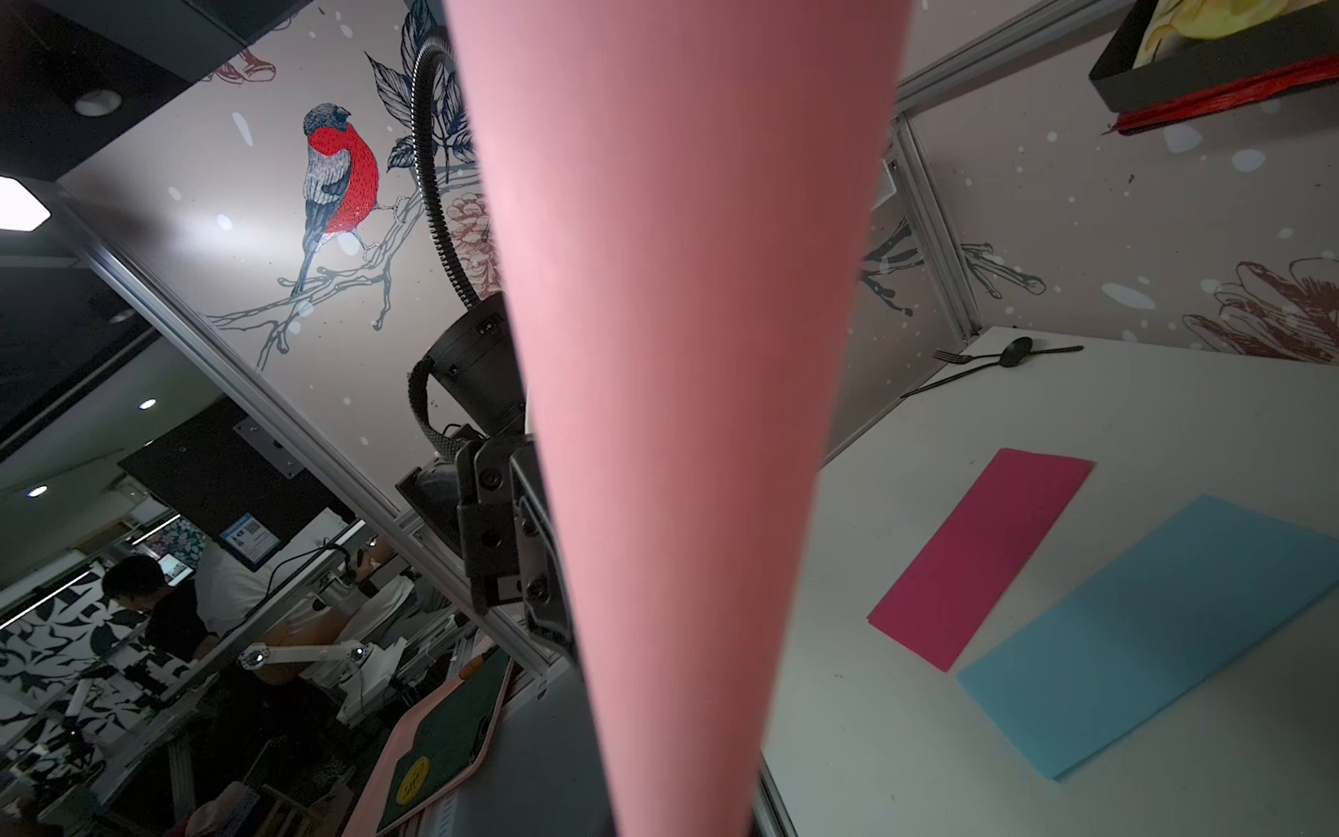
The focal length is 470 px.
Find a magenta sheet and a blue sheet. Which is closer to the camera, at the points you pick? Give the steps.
Magenta sheet: pixel (978, 557), depth ≈ 55.0 cm
Blue sheet: pixel (1159, 653), depth ≈ 39.5 cm
Compare the depths: 39.5 < 55.0
Answer: blue sheet
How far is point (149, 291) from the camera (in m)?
0.604
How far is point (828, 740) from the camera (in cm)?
50.0
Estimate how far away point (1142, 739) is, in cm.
36.5
